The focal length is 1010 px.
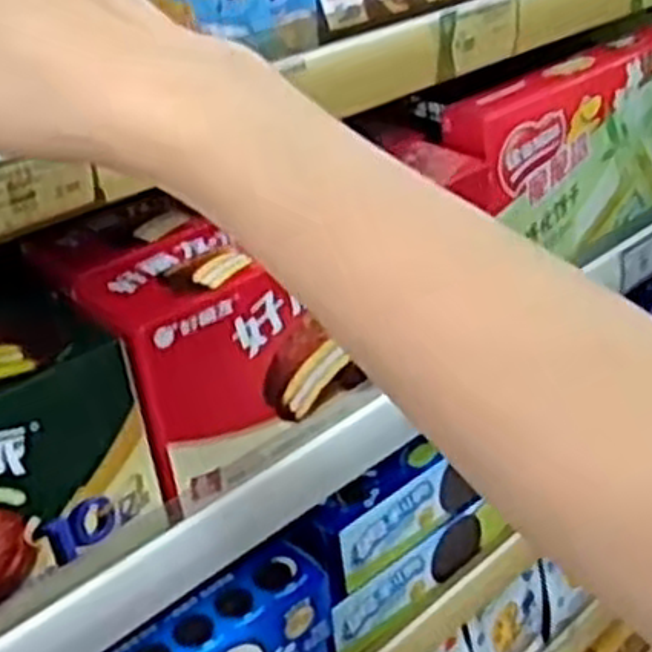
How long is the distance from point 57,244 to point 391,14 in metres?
0.213

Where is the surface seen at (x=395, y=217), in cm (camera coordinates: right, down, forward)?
(1.9, -2.9, 26.6)

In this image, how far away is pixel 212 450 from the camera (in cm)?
52.4

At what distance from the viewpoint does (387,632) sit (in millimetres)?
691

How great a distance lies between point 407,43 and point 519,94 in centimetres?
9.4

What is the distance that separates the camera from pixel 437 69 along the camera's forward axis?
59.0 centimetres

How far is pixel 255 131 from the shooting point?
0.273 meters

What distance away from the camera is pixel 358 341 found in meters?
0.281

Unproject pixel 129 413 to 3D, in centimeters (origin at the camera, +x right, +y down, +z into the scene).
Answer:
(-8.8, 4.0, 48.7)

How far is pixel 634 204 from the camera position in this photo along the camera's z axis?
28.83 inches

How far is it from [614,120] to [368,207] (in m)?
0.465

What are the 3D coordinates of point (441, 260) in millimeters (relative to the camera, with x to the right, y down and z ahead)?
(30, -17, 263)

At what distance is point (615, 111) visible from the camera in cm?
67.8

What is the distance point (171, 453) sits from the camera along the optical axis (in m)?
0.508

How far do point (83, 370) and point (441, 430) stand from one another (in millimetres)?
228

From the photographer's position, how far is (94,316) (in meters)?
0.483
